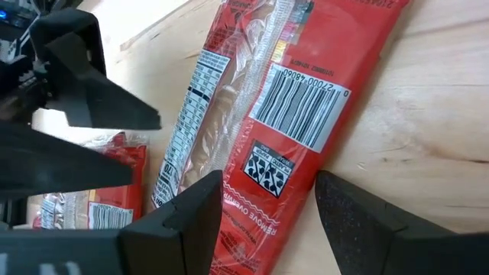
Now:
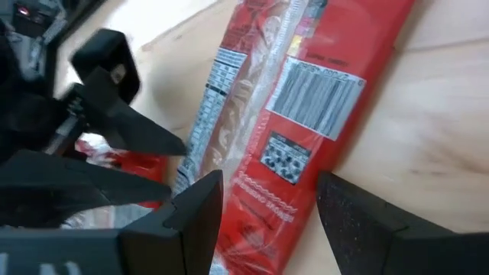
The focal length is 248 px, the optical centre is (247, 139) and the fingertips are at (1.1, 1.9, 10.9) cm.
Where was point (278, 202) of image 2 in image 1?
[261, 215]
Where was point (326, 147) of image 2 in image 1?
[310, 159]
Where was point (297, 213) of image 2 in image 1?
[280, 226]
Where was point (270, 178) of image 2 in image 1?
[253, 189]
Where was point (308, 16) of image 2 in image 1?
[293, 21]
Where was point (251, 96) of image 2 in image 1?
[235, 103]
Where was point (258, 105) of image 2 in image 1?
[242, 112]
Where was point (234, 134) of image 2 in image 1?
[218, 141]
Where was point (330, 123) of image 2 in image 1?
[314, 134]
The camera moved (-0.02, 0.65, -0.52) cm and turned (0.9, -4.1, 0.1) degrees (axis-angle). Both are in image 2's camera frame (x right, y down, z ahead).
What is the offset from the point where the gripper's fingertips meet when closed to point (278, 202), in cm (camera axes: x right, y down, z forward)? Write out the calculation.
Match in image 1: (261, 215)
Lens distortion: small
Without the rotation = (261, 215) rotated by (-0.9, 4.1, -0.1) degrees = (279, 220)
Disparity in y = 220 - 202 = 18 px
Pixels from centre = 220 - 139 = 81 px
Depth = (focal length * move down - pixels from centre * move ahead) / disparity = (248 * 0.65 - 81 * (-0.52)) / 18 = (161.2 - (-42.12)) / 18 = 203.32 / 18 = 11.3 cm
Right of the camera = (x - centre x) * depth / focal length = (278 - 247) * 11.3 / 248 = 1.4 cm
Down from the camera = (y - centre y) * depth / focal length = (202 - 139) * 11.3 / 248 = 2.9 cm
Offset = (right, down, depth) - fingertips = (1.4, 2.9, 11.3) - (1.1, 1.9, 10.9) = (0.3, 1.0, 0.4) cm
Between the fingers? maybe
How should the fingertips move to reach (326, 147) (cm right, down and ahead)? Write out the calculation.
Match in image 1: (310, 159)
Lens distortion: small
Without the rotation = (310, 159) rotated by (-0.9, 4.1, -0.1) degrees = (329, 163)
Disparity in y = 163 - 147 = 16 px
Pixels from centre = 163 - 139 = 24 px
Depth = (focal length * move down - pixels from centre * move ahead) / disparity = (248 * 0.65 - 24 * (-0.52)) / 16 = (161.2 - (-12.48)) / 16 = 173.68 / 16 = 10.9 cm
Right of the camera = (x - centre x) * depth / focal length = (326 - 247) * 10.9 / 248 = 3.5 cm
Down from the camera = (y - centre y) * depth / focal length = (147 - 139) * 10.9 / 248 = 0.4 cm
Offset = (right, down, depth) - fingertips = (3.5, 0.4, 10.9) - (1.1, 1.9, 10.9) = (2.4, -1.5, 0.0) cm
Between the fingers? maybe
